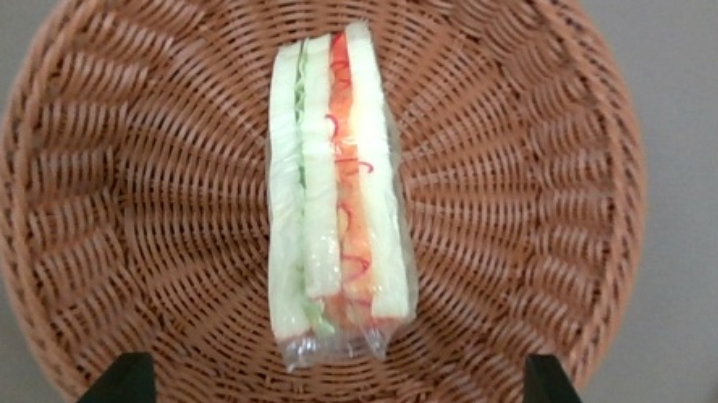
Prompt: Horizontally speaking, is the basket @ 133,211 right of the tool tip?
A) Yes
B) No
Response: B

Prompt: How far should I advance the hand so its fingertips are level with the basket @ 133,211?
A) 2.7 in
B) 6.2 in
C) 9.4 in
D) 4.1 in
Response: B

